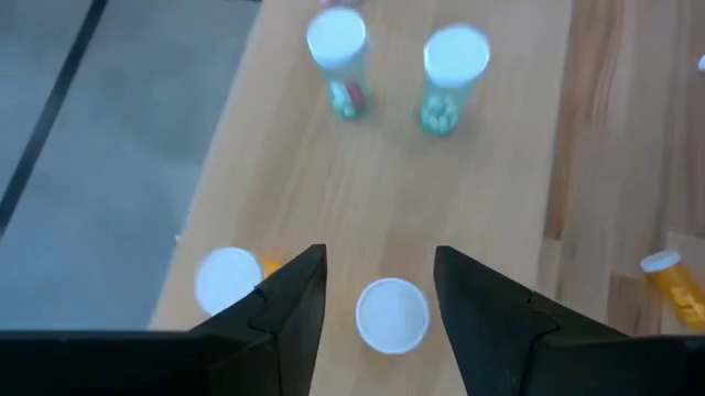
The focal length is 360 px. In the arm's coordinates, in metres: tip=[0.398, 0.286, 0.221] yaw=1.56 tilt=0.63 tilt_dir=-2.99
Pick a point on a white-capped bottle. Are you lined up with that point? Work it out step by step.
White-capped bottle: pixel (392, 315)
Going straight down, the gripper lands at: (393, 277)
Gap right in the picture ≈ 0.000 m
Gap up in the picture ≈ -0.016 m
Picture right, in the arm's axes = (cos(yaw), sin(yaw)) = (cos(1.56), sin(1.56)) = (0.011, 1.000)
Picture up, in the arm's axes = (-sin(yaw), cos(yaw)) = (-1.000, 0.011)
Move = gap right × picture right + gap up × picture up = 0.000 × (0.011, 1.000) + (-0.016) × (-1.000, 0.011) = (0.016, 0.000) m
New position = tip + move = (0.398, 0.286) + (0.016, 0.000) = (0.414, 0.286) m
Distance to move = √(0.016² + 0.000²) = 0.016 m
Lined up (within 0.02 m)? 0.016 < 0.02, so yes
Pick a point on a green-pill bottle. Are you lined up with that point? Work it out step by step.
Green-pill bottle: pixel (456, 61)
Going straight down, the gripper lands at: (393, 277)
Gap right in the picture ≈ 0.030 m
Gap up in the picture ≈ 0.085 m
Picture right, in the arm's axes = (cos(yaw), sin(yaw)) = (cos(1.56), sin(1.56)) = (0.011, 1.000)
Picture up, in the arm's axes = (-sin(yaw), cos(yaw)) = (-1.000, 0.011)
Move = gap right × picture right + gap up × picture up = 0.030 × (0.011, 1.000) + 0.085 × (-1.000, 0.011) = (-0.085, 0.031) m
New position = tip + move = (0.398, 0.286) + (-0.085, 0.031) = (0.313, 0.317) m
Distance to move = √((-0.085)² + 0.031²) = 0.090 m
Lined up (within 0.02 m)? 0.090 ≥ 0.02, so no
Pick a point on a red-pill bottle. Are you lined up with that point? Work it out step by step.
Red-pill bottle: pixel (335, 50)
Going straight down, the gripper lands at: (393, 277)
Gap right in the picture ≈ -0.021 m
Gap up in the picture ≈ 0.094 m
Picture right, in the arm's axes = (cos(yaw), sin(yaw)) = (cos(1.56), sin(1.56)) = (0.011, 1.000)
Picture up, in the arm's axes = (-sin(yaw), cos(yaw)) = (-1.000, 0.011)
Move = gap right × picture right + gap up × picture up = -0.021 × (0.011, 1.000) + 0.094 × (-1.000, 0.011) = (-0.094, -0.020) m
New position = tip + move = (0.398, 0.286) + (-0.094, -0.020) = (0.304, 0.266) m
Distance to move = √((-0.094)² + (-0.020)²) = 0.096 m
Lined up (within 0.02 m)? 0.096 ≥ 0.02, so no
